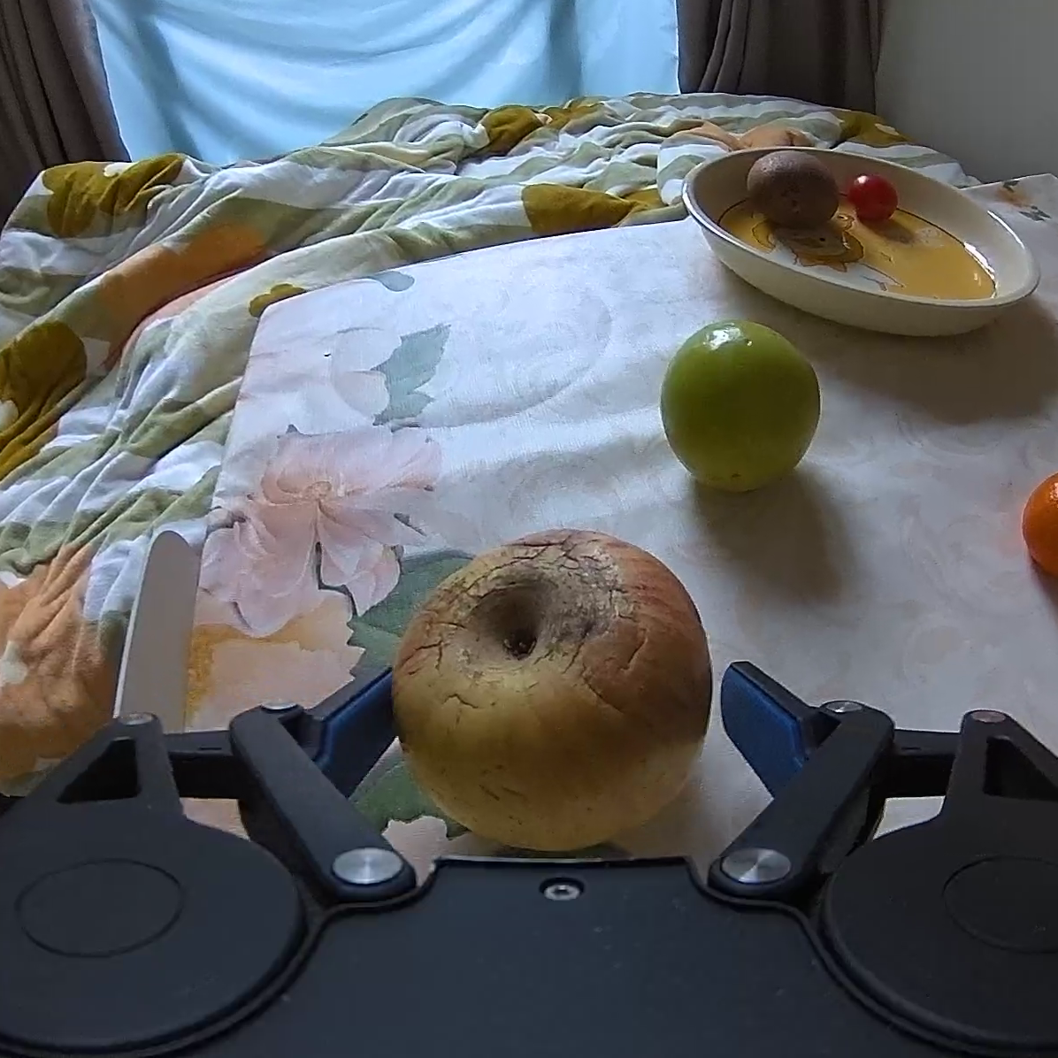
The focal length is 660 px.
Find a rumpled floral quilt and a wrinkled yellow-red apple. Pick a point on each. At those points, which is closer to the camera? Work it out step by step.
Rumpled floral quilt: pixel (32, 404), depth ≈ 62.1 cm
Wrinkled yellow-red apple: pixel (554, 687), depth ≈ 11.2 cm
Comparison: 11.2 < 62.1
Closer: wrinkled yellow-red apple
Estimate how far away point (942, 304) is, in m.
0.228
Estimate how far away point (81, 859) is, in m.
0.051
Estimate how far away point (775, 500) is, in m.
0.214
